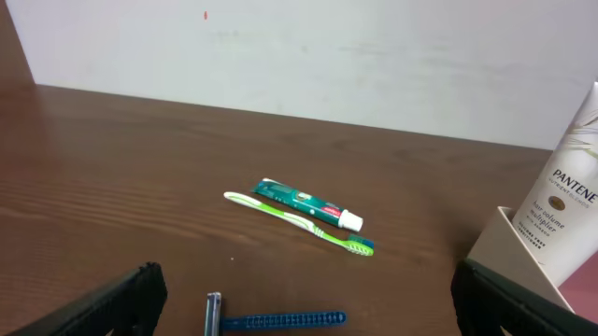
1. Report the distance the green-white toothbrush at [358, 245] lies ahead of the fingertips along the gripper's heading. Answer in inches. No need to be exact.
7 in
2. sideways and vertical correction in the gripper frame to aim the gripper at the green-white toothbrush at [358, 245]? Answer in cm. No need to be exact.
6 cm right, 14 cm down
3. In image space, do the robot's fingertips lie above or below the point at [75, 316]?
Above
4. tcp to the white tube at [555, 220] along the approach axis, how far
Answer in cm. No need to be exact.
12 cm
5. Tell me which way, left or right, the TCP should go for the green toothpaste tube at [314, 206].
Right
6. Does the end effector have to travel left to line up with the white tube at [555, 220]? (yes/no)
No
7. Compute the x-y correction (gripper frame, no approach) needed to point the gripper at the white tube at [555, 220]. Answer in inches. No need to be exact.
8 in right, 3 in down
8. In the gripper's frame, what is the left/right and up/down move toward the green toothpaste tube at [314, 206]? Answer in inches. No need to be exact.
1 in right, 5 in down
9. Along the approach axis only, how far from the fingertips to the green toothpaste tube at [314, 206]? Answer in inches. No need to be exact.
9 in
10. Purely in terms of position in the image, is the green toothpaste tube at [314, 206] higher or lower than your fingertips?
Higher
